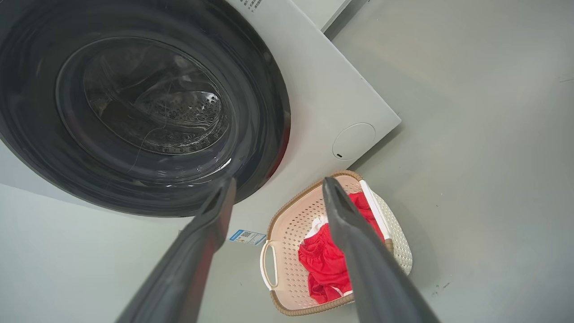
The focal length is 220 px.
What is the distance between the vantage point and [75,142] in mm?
392

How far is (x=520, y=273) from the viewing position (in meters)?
0.307

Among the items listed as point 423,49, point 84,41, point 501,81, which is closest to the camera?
point 84,41

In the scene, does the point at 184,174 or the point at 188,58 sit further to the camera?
the point at 184,174

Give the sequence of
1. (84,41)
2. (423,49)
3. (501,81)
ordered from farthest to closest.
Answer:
(423,49) > (501,81) > (84,41)

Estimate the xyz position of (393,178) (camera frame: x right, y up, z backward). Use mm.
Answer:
(248, 4, -520)

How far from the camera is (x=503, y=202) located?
352 millimetres

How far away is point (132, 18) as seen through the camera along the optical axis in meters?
0.287

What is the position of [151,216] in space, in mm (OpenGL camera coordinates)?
(-331, -88, -524)

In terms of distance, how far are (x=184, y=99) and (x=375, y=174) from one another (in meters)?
0.472

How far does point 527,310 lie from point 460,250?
0.114 meters

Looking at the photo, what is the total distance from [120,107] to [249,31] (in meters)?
0.293

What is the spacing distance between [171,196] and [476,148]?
2.138 ft

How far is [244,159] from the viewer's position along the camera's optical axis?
47.2 centimetres

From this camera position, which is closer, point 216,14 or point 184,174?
point 216,14

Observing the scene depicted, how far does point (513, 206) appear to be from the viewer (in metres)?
0.340

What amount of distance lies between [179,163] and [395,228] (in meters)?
0.478

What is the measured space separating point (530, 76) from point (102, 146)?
2.711ft

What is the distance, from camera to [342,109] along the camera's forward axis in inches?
18.34

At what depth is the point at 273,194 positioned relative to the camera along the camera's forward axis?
23.55 inches

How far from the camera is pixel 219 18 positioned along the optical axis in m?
0.302

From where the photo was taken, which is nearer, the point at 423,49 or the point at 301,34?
the point at 301,34

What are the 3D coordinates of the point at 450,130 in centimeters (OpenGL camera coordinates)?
(34.2, 10.4, -45.8)
